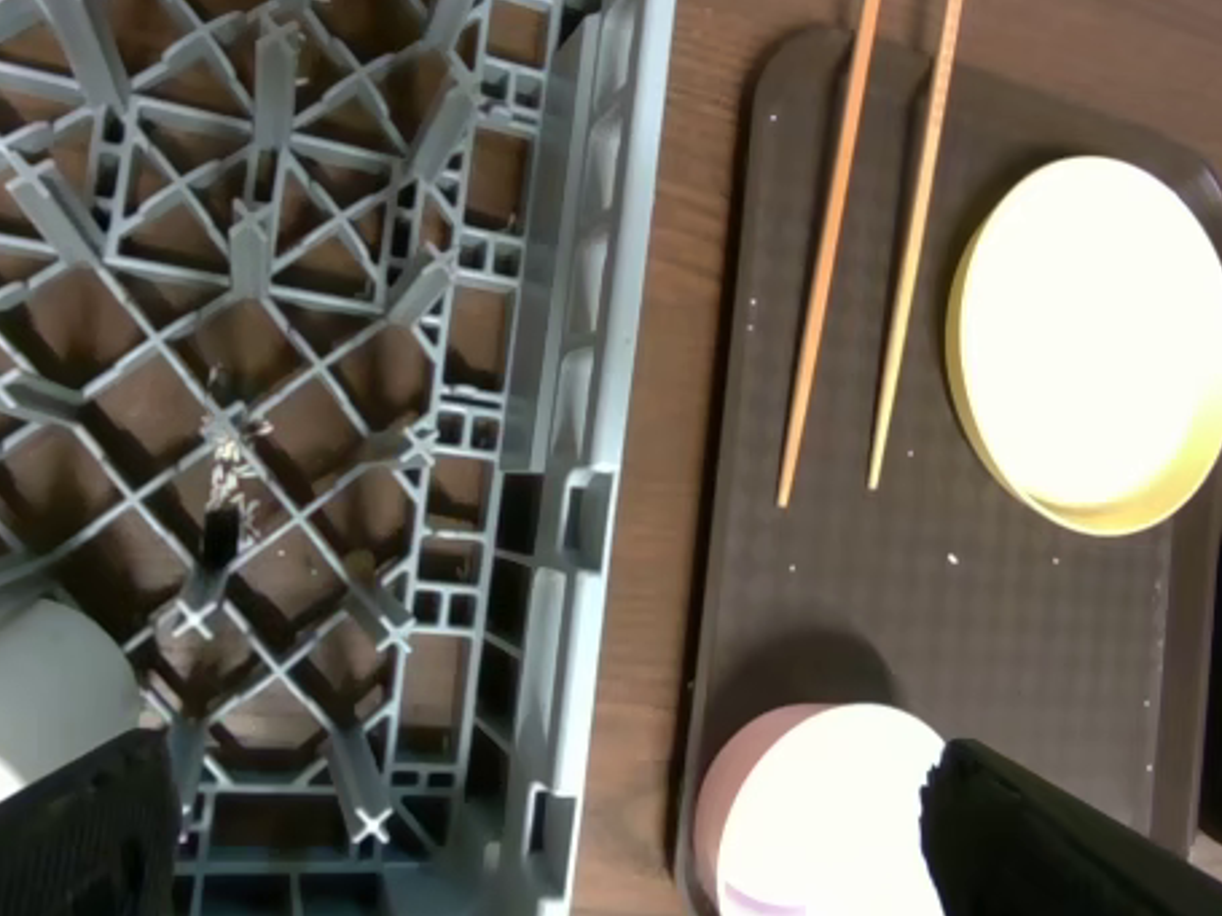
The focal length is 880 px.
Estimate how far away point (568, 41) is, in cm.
32.4
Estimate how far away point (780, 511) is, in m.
0.39
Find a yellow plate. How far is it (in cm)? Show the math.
Pixel: (1094, 339)
Edge pixels: (1091, 159), (1091, 533)
Size in the image = 533 - 159 = 374 px
Physical size: about 18.3 cm
Distance from the camera = focal length * physical size / size in the image = 880 * 18.3 / 374 = 43.1 cm
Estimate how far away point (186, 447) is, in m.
0.31
